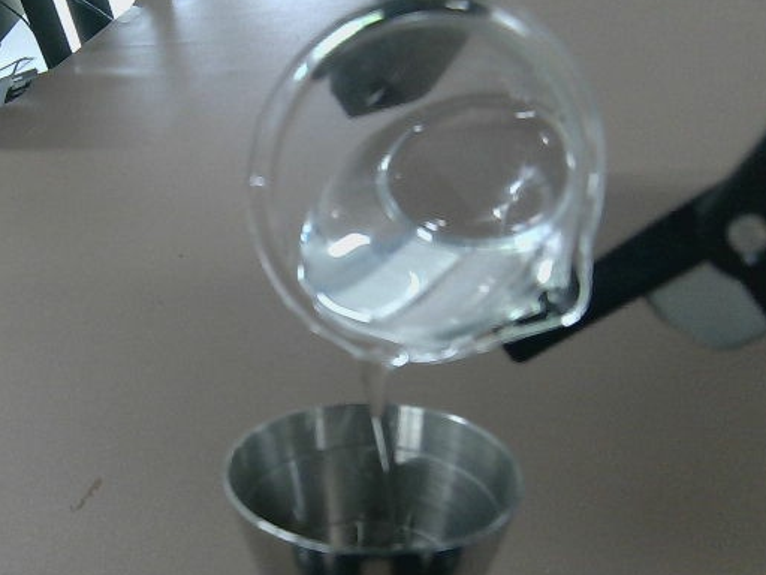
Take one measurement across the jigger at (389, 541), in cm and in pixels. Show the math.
True size ≈ 3.7 cm
Edge pixels: (247, 541), (498, 541)
Size in the image = 498 - 247 = 251 px
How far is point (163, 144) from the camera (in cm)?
69.4
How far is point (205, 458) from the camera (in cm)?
37.6
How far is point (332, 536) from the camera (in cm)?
13.1
